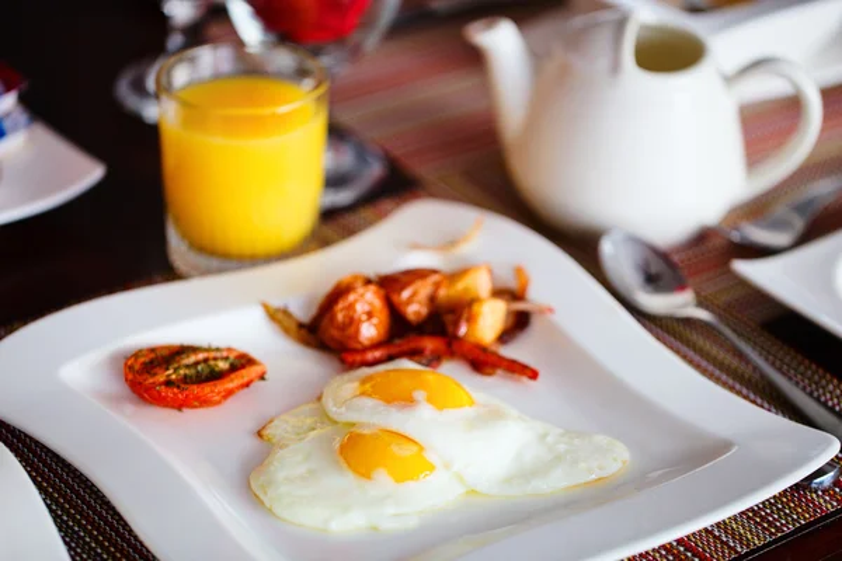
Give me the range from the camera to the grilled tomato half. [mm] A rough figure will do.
624 millimetres
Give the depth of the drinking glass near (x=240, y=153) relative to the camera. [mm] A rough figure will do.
692 millimetres
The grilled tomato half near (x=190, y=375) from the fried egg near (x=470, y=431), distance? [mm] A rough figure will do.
119 millimetres
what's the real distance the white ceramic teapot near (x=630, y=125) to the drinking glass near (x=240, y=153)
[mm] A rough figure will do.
182 millimetres
